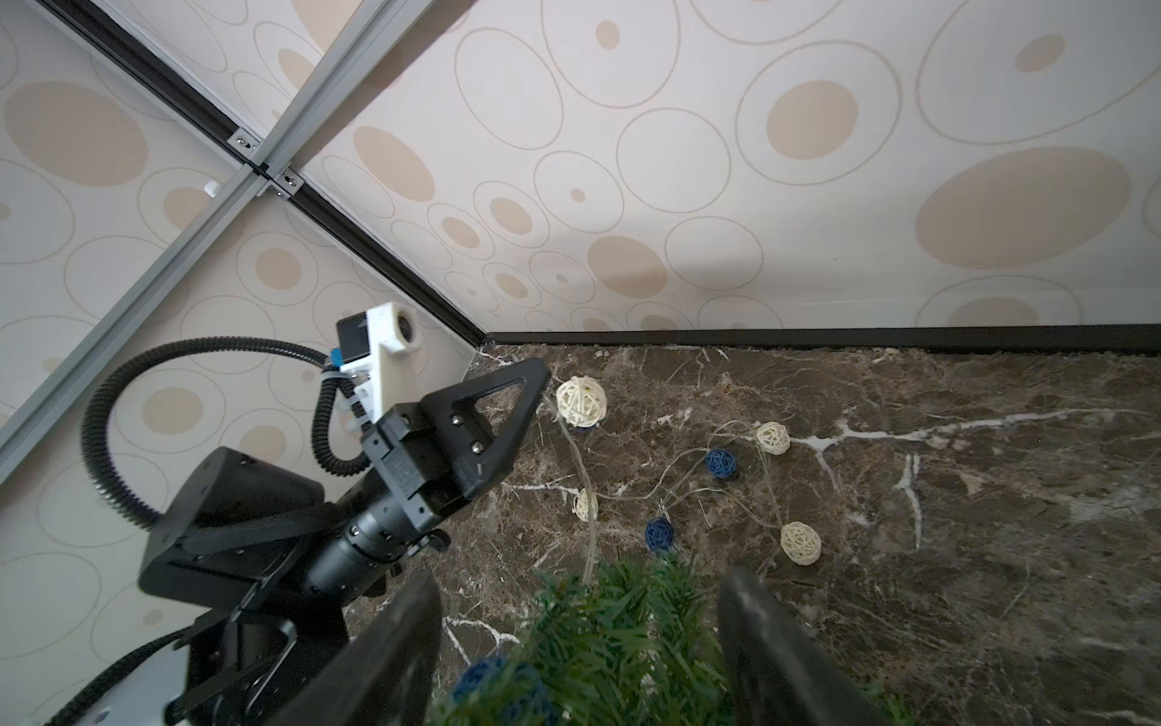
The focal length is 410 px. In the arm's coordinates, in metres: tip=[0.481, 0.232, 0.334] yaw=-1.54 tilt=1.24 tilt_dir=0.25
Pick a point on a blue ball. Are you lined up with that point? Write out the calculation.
Blue ball: pixel (719, 460)
Going straight down, the gripper lands at: (818, 691)
Offset right in the image ≈ -0.030 m
Offset up in the image ≈ 0.177 m
Image right, in the arm's axes = (cos(yaw), sin(yaw)) = (cos(-1.54), sin(-1.54)) = (0.031, -1.000)
Image up, in the arm's axes = (-sin(yaw), cos(yaw)) = (1.000, 0.031)
Move = offset right × image right + offset up × image up = -0.030 × (0.031, -1.000) + 0.177 × (1.000, 0.031) = (0.176, 0.035) m
Goal = tip + move = (0.481, 0.232) + (0.176, 0.035) = (0.657, 0.267) m
Distance to move = √(0.176² + 0.035²) = 0.179 m
Lined up (within 0.02 m)? 0.179 ≥ 0.02, so no
